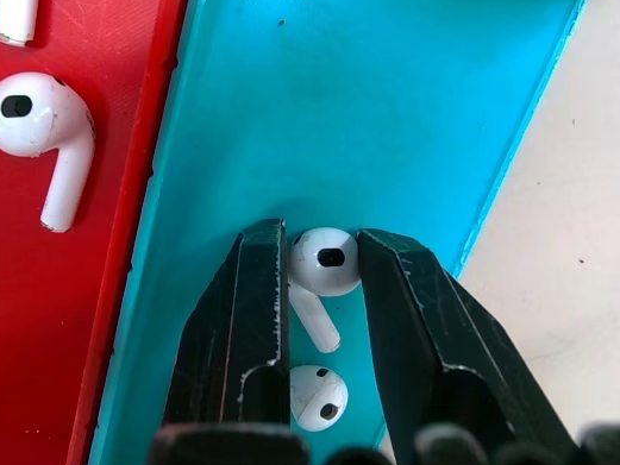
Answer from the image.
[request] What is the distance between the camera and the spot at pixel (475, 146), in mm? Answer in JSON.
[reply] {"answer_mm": 104}
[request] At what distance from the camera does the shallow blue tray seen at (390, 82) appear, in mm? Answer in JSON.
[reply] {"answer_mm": 96}
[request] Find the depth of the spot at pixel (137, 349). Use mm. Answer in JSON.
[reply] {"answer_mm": 103}
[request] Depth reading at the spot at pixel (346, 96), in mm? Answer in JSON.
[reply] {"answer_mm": 95}
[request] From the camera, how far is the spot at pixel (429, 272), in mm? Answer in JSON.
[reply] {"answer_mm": 76}
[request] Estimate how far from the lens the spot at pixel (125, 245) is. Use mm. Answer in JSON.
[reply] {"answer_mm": 72}
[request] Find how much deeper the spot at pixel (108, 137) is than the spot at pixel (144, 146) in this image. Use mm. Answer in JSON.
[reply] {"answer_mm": 21}
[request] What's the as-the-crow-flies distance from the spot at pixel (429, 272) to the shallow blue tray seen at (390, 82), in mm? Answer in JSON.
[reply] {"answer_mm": 42}
